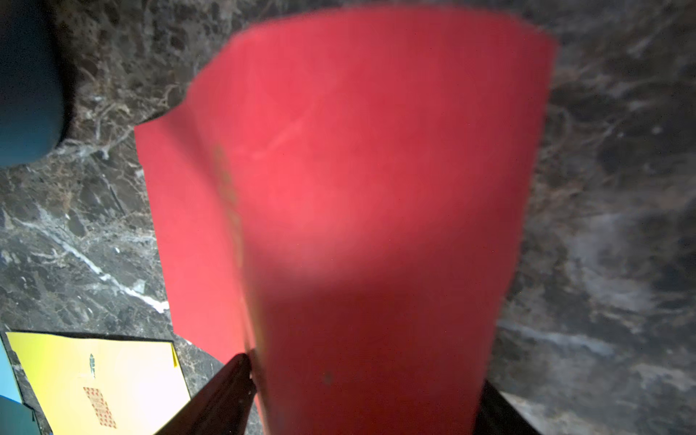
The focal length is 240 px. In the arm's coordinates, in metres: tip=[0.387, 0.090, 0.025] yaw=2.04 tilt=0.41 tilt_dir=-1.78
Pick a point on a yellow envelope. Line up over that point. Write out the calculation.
Yellow envelope: pixel (107, 387)
Where the gripper would land: (355, 340)
Gap right in the picture ≈ -0.203 m
Gap up in the picture ≈ -0.089 m
Picture right, in the arm's axes = (cos(yaw), sin(yaw)) = (cos(2.04), sin(2.04)) = (-0.452, 0.892)
Picture up, in the arm's axes = (-sin(yaw), cos(yaw)) = (-0.892, -0.452)
Move = gap right · picture right + gap up · picture up = -0.203 · (-0.452, 0.892) + (-0.089) · (-0.892, -0.452) = (0.171, -0.141) m
New position = tip + move = (0.387, 0.090) + (0.171, -0.141) = (0.558, -0.051) m
Distance to move = √(0.171² + (-0.141)²) = 0.222 m
Lined up before moving (within 0.02 m)? 0.222 ≥ 0.02, so no
